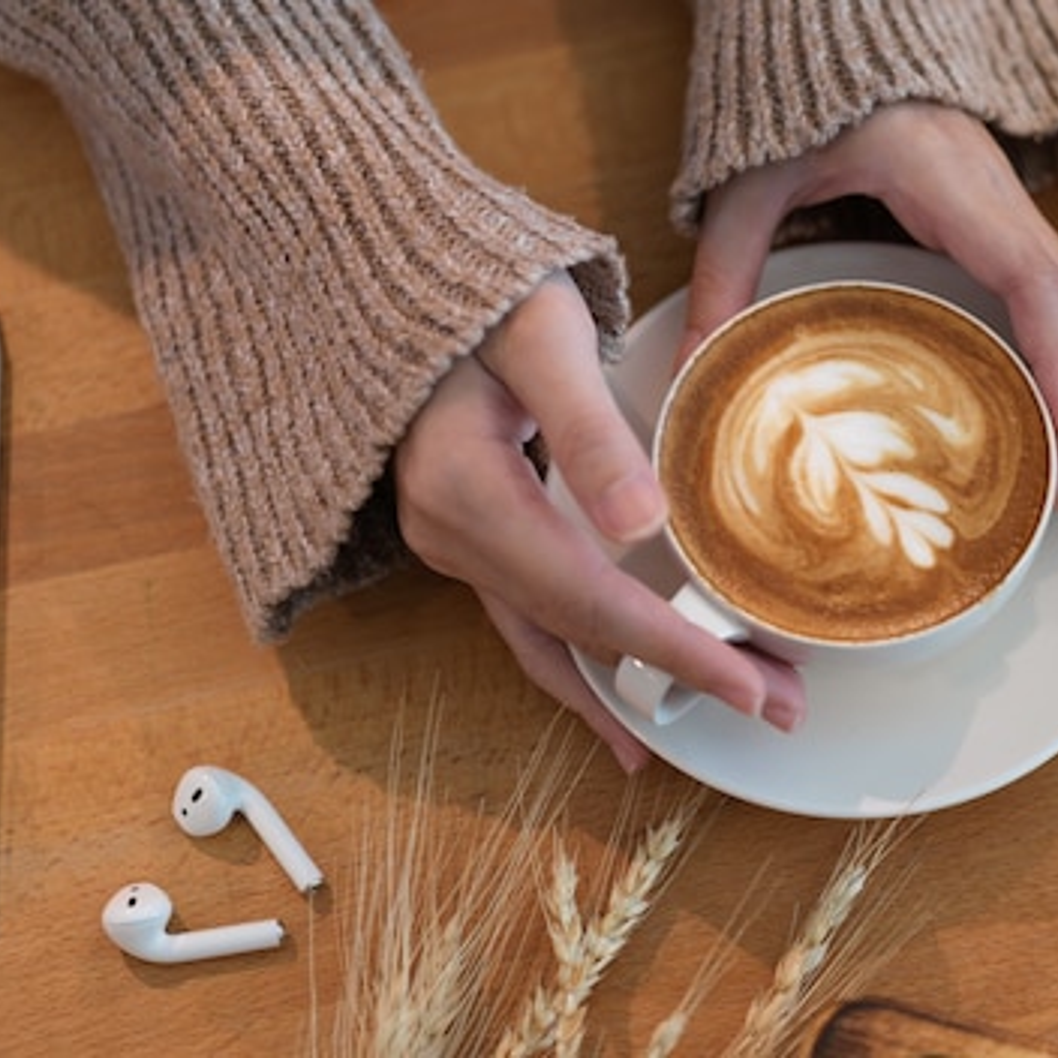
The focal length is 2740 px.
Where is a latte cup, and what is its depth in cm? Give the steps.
Location: (846, 482)
Opposite edges: (614, 677), (1008, 347)
Size in pixels = sqrt((1008 - 614)^2 + (677 - 347)^2) = 514 px
Physical size ≈ 12.2 cm
Depth = focal length * physical size / size in pixels = 2740 * 12.2 / 514 = 65.0 cm
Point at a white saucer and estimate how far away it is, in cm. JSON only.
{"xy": [966, 683], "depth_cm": 66.1}
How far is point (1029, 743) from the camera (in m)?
0.648
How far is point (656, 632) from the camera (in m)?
0.619
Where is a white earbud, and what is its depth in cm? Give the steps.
Location: (163, 945)
Opposite edges: (103, 918), (278, 945)
Size in pixels = sqrt((278 - 103)^2 + (945 - 918)^2) = 177 px
Physical size ≈ 4.2 cm
Depth = focal length * physical size / size in pixels = 2740 * 4.2 / 177 = 65.0 cm
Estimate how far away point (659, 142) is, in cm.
74.1
